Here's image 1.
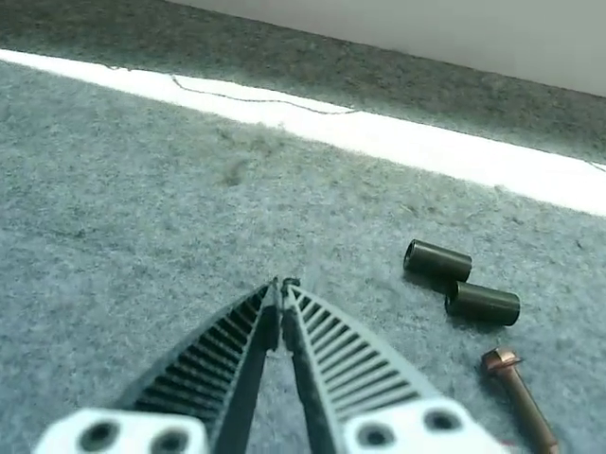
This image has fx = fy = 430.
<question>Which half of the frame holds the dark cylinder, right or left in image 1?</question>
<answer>Right</answer>
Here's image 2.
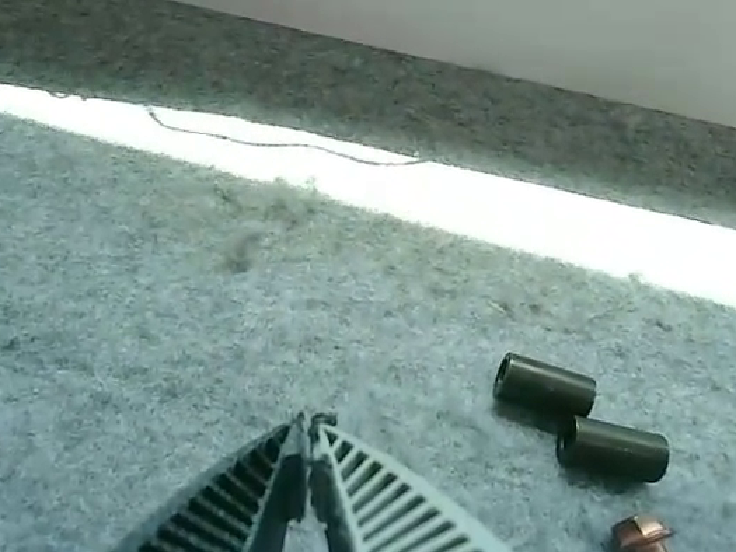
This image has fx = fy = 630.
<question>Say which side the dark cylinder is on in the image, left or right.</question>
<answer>Right</answer>
